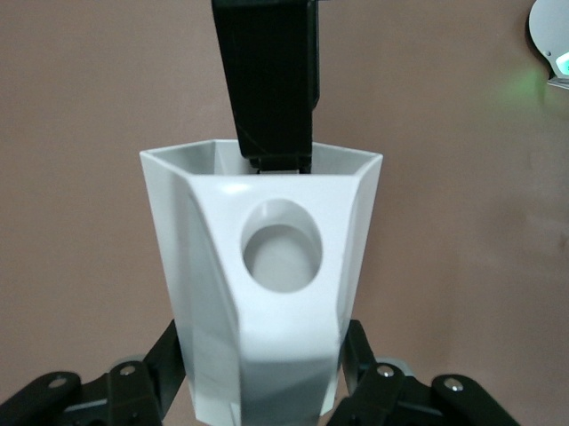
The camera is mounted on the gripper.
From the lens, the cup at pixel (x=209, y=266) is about 3.9 inches away.
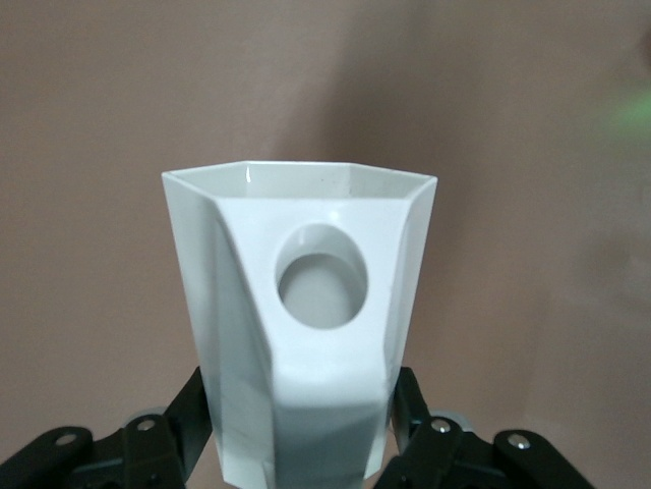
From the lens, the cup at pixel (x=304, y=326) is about 4.5 inches away.
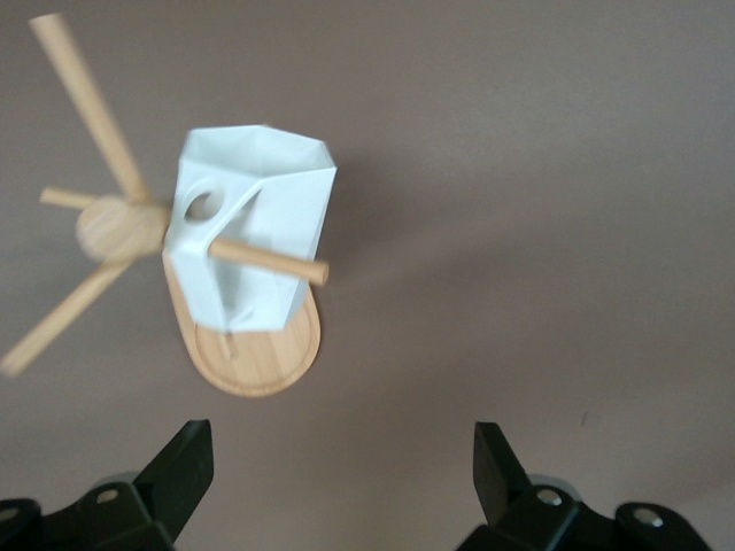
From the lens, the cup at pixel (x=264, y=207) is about 8.5 inches away.
